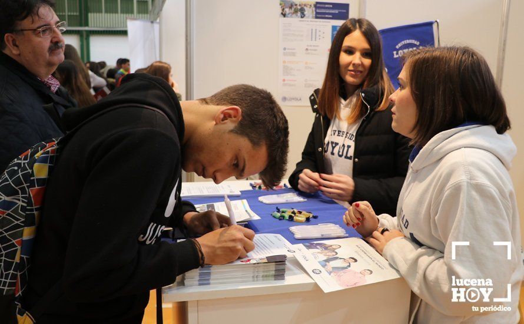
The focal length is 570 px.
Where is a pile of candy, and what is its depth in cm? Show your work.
Position in the image: (293, 215)
Opposite edges: (271, 212), (318, 217)
Size in the image = √((318 - 271)² + (217 - 212)²) = 47 px
Actual size ≈ 14.6 cm
Depth = focal length · actual size / size in the image = 570 · 14.6 / 47 = 177.1 cm
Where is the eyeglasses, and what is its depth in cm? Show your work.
Position in the image: (49, 29)
Opposite edges: (13, 30), (66, 26)
Size in the image = √((66 - 13)² + (30 - 26)²) = 53 px
Actual size ≈ 17.2 cm
Depth = focal length · actual size / size in the image = 570 · 17.2 / 53 = 185.0 cm
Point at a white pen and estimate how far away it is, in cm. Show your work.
Position in the image: (319, 236)
Opposite edges: (295, 237), (347, 235)
Size in the image = √((347 - 295)² + (237 - 235)²) = 52 px
Actual size ≈ 14.9 cm
Depth = focal length · actual size / size in the image = 570 · 14.9 / 52 = 163.3 cm
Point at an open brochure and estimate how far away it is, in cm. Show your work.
Position in the image: (342, 263)
Opposite edges: (294, 255), (398, 273)
Size in the image = √((398 - 294)² + (273 - 255)²) = 106 px
Actual size ≈ 26.6 cm
Depth = focal length · actual size / size in the image = 570 · 26.6 / 106 = 143.0 cm
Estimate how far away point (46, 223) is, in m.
1.23
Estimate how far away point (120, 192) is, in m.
1.14
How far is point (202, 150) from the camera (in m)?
1.39
